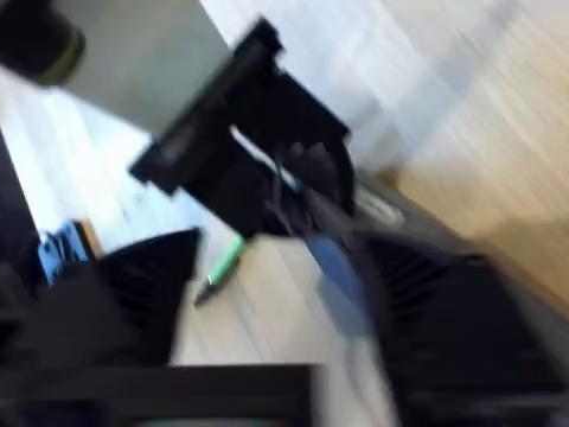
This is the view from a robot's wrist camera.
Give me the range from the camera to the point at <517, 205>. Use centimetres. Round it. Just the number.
30

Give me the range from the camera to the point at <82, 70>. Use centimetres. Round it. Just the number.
15

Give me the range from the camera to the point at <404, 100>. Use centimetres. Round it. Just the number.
33

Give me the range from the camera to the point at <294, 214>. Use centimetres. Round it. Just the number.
27

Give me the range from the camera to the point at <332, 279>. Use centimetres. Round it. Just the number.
32

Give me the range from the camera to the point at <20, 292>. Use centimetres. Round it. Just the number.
38

